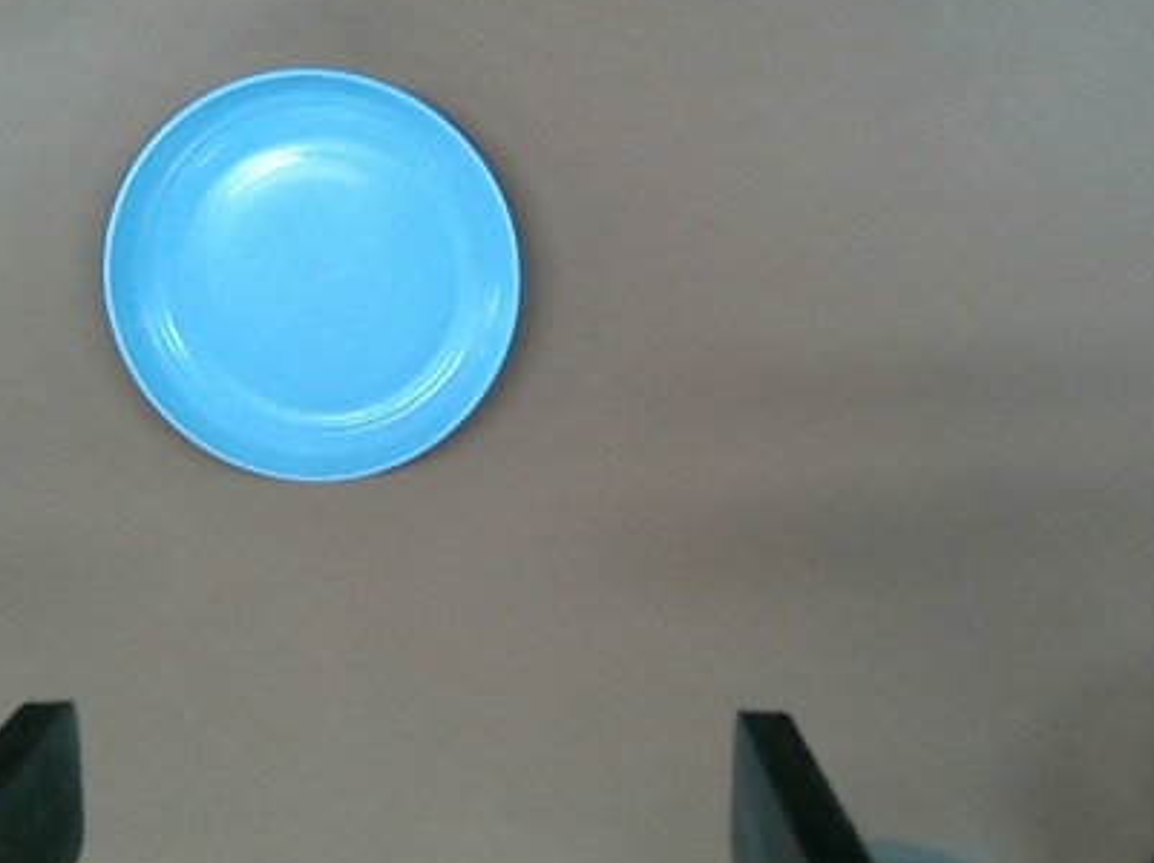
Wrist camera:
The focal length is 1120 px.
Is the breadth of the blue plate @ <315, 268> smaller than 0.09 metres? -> No
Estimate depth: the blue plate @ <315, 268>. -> That's 549 millimetres.
